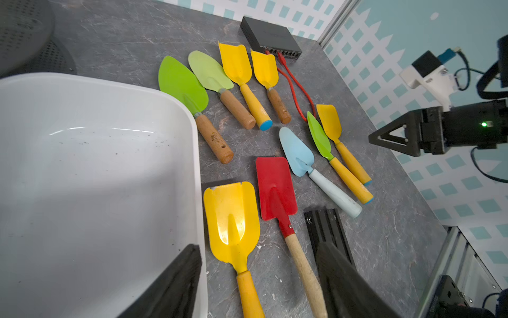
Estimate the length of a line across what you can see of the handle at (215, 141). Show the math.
True size ~ 8.4 cm
Edge pixels: (197, 116), (230, 161)
Size in the image = sqrt((230 - 197)**2 + (161 - 116)**2) = 56 px
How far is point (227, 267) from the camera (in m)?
0.21
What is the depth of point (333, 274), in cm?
7.7
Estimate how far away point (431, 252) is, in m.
0.41
